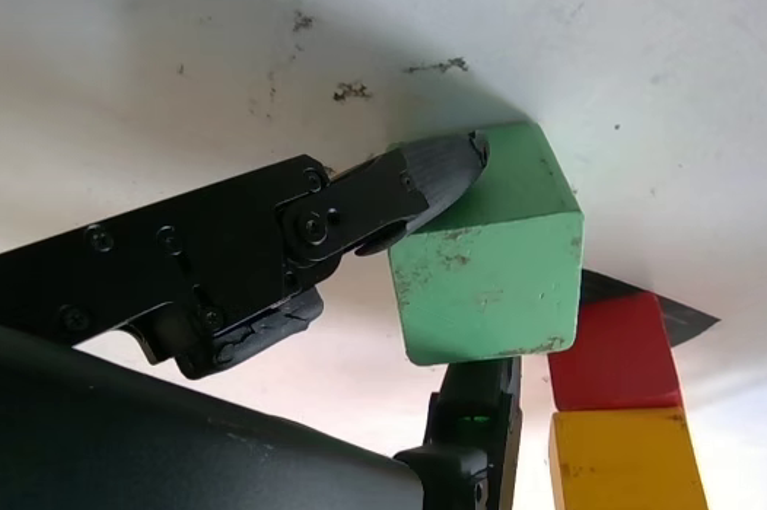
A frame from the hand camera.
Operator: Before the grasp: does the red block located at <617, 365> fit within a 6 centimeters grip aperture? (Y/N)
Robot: Y
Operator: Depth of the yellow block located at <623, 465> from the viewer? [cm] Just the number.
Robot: 20.9
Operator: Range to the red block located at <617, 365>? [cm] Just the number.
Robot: 22.4
